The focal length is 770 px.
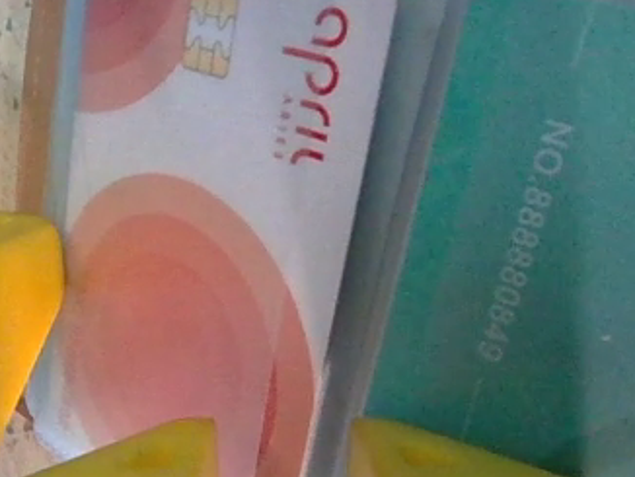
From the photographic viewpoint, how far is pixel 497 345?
0.282ft

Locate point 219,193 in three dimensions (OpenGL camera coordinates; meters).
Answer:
(-0.014, 0.006, -0.104)

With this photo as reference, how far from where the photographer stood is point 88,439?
13.2 centimetres

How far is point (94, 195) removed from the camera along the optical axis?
120 mm

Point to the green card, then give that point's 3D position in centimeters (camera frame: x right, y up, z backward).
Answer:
(581, 283), at (2.7, -0.4, -8.0)

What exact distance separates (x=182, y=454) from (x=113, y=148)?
0.053 meters

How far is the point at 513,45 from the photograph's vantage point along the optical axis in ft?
0.264

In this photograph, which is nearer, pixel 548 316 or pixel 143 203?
pixel 548 316

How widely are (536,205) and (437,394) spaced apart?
2.5 cm

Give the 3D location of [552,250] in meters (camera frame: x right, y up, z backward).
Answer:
(0.024, -0.001, -0.081)

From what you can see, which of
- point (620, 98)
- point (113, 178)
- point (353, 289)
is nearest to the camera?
point (620, 98)

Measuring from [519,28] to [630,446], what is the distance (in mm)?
44

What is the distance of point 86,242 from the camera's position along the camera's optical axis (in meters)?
0.122

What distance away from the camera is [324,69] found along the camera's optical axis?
0.302 ft

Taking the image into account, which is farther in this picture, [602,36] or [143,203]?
[143,203]

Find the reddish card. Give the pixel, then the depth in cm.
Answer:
(211, 283), 10.7 cm

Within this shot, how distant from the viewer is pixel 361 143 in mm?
91

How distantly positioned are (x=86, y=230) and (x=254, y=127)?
0.129 ft

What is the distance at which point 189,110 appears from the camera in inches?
4.13
